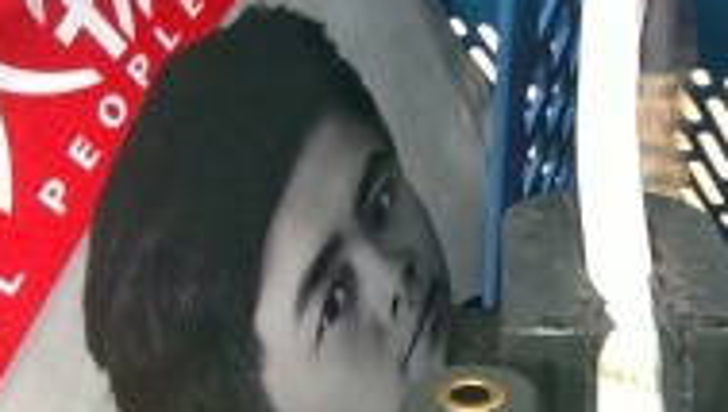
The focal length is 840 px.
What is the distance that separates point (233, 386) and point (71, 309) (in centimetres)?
4.7

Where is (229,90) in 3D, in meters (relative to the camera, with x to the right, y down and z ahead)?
(-0.028, -0.025, 0.193)

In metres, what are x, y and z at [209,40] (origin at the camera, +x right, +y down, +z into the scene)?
(-0.031, -0.035, 0.186)

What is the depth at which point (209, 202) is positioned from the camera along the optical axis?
191mm

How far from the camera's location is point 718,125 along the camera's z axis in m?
0.261

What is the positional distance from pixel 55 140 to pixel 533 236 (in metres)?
0.099

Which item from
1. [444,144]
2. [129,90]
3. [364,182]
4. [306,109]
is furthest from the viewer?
[444,144]

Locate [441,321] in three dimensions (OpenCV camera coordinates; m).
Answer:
(0.026, 0.037, 0.271)

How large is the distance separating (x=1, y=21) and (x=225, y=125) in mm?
54

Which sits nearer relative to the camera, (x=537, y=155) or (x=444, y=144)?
(x=537, y=155)

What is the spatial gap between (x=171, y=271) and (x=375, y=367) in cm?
8.0

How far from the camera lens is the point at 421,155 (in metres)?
0.261

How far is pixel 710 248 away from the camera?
3.37 inches

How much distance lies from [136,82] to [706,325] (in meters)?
0.129

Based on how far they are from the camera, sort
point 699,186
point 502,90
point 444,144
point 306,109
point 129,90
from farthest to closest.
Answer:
1. point 699,186
2. point 444,144
3. point 306,109
4. point 129,90
5. point 502,90

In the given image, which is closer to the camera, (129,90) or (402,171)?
(129,90)

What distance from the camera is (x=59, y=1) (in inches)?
6.14

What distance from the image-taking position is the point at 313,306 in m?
0.221

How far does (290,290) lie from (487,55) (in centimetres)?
11.6

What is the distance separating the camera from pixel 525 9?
136 mm

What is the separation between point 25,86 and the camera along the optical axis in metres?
0.154

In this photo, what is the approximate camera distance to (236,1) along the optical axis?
0.190 metres

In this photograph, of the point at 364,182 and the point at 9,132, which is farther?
the point at 364,182
